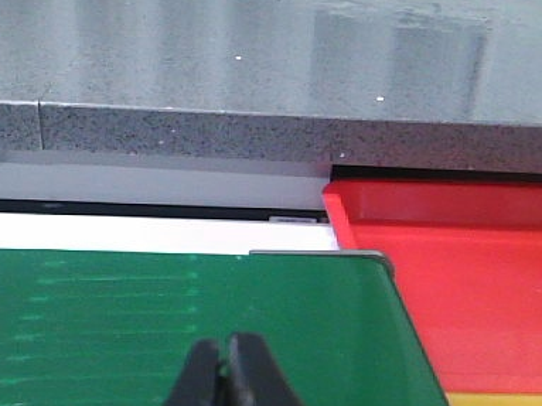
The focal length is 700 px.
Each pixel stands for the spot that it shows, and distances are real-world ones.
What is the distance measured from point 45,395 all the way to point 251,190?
316 mm

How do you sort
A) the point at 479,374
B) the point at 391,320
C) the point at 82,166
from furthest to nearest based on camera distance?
1. the point at 82,166
2. the point at 479,374
3. the point at 391,320

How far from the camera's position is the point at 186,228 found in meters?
0.549

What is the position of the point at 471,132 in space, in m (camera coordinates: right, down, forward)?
(0.148, -0.052, 0.528)

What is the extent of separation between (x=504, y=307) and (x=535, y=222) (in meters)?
0.121

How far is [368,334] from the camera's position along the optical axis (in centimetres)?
32.4

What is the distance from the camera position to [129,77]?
1.884 feet

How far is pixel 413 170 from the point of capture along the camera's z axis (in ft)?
1.833

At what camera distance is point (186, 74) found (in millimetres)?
593

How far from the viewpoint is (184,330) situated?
0.317 metres

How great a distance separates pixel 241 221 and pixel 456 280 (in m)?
0.171

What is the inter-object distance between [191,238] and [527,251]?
0.256 meters

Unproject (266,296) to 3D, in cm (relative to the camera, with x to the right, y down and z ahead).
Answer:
(-0.2, 4.6, 34.6)

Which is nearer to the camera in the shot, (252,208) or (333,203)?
(333,203)

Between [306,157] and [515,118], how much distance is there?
6.32 inches

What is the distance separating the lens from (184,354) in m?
0.302

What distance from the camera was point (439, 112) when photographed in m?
0.543

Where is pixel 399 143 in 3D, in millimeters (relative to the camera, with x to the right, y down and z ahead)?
(96, -45, 530)

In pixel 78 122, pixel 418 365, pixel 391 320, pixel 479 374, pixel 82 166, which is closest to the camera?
pixel 418 365

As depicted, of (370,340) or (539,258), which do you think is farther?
(539,258)

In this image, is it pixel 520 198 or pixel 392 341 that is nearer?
pixel 392 341

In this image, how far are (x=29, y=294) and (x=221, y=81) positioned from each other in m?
0.301

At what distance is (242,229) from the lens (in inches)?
21.80
